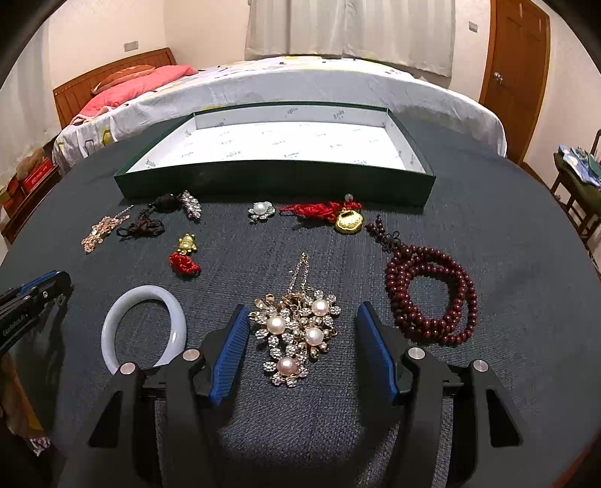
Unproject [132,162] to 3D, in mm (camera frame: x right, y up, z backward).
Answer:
(-211, 104, -222)

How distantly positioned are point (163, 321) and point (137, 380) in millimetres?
76

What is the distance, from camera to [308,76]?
466mm

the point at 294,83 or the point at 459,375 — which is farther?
the point at 294,83

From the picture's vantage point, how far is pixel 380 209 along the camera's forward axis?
7.26 inches

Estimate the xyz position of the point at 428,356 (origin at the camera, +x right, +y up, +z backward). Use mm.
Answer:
(47, -41, -68)

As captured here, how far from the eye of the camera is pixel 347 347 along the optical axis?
11.1cm

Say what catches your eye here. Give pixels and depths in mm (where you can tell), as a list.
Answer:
- dark cloth [263, 432]: 81 mm
- green tray [278, 180]: 184 mm
- white bangle [144, 331]

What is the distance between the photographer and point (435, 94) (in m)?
0.416

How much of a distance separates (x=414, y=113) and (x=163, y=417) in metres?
0.668

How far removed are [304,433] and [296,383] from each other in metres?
0.027

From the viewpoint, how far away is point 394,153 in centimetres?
25.6

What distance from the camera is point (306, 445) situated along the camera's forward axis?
3.02 inches

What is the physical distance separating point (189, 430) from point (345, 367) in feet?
0.276

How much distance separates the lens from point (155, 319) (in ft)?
0.401

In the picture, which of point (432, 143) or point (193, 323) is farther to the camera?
point (432, 143)

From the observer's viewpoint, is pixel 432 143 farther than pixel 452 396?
Yes

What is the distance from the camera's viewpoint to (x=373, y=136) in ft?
0.950
